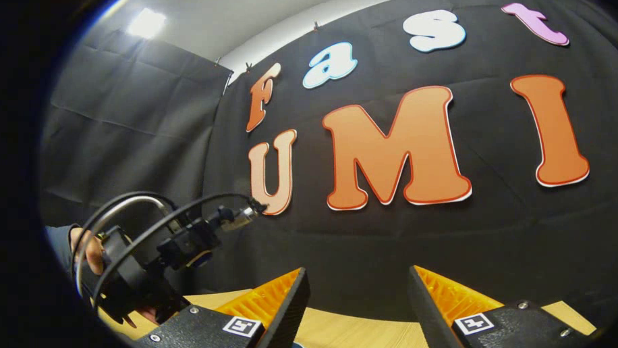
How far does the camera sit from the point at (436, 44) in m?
0.408 m
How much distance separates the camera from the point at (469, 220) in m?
0.322 m
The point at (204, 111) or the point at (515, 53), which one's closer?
the point at (515, 53)
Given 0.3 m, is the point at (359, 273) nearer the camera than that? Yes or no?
no
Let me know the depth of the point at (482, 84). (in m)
0.321 m
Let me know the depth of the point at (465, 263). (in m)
0.309 m
